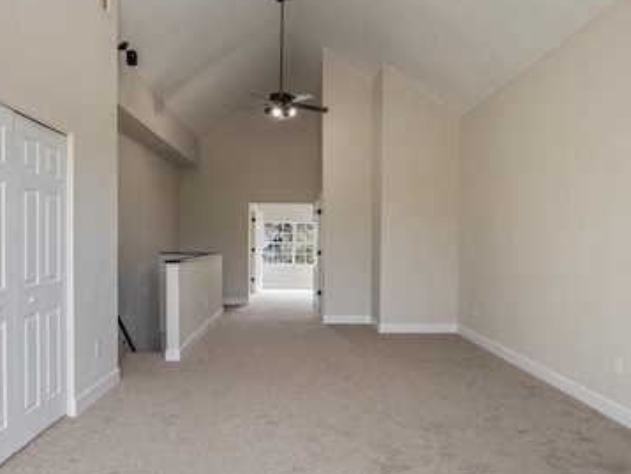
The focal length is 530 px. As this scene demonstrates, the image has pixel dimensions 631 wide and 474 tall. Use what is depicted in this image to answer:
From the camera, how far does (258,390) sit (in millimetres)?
4249

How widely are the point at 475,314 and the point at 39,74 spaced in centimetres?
527

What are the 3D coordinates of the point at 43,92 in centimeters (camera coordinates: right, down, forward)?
(-160, -84, 308)

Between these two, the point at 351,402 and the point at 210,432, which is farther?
the point at 351,402

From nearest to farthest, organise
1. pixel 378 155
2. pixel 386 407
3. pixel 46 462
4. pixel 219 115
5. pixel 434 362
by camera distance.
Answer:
1. pixel 46 462
2. pixel 386 407
3. pixel 434 362
4. pixel 378 155
5. pixel 219 115

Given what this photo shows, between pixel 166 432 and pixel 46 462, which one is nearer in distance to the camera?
pixel 46 462

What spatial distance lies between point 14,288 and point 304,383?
2498 mm

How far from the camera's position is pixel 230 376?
4.69 meters

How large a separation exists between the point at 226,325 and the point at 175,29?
4135 mm

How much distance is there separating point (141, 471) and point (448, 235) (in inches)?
213

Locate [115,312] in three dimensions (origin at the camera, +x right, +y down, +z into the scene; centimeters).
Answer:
(-165, 63, 425)

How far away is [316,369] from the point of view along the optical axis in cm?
502

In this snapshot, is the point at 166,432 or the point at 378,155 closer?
the point at 166,432

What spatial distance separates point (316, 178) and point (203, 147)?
7.67 feet

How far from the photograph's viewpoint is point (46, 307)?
315cm

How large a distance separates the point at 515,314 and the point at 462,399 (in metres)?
1.57

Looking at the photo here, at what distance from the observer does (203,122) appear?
957cm

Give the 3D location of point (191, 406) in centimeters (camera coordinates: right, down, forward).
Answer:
(-91, 124, 378)

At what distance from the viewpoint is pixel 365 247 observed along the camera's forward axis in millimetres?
7995

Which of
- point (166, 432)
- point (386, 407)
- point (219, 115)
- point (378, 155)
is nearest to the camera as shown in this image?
point (166, 432)

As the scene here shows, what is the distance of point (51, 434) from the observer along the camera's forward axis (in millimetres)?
3117

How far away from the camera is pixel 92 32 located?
380 cm

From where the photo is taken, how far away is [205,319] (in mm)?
7138
